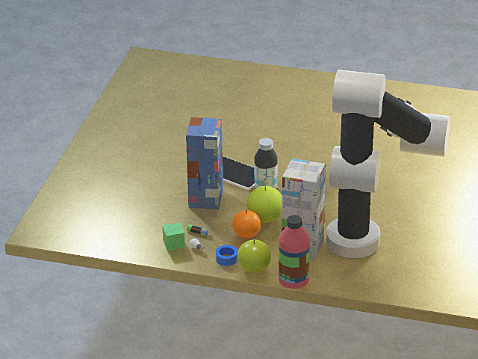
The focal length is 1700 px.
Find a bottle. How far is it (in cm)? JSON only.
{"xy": [266, 165], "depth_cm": 370.3}
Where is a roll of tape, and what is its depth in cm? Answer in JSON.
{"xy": [226, 259], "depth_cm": 354.3}
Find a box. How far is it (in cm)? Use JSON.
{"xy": [305, 199], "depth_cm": 348.6}
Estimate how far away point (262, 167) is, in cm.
370.7
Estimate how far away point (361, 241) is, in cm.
355.9
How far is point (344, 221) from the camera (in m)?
3.546
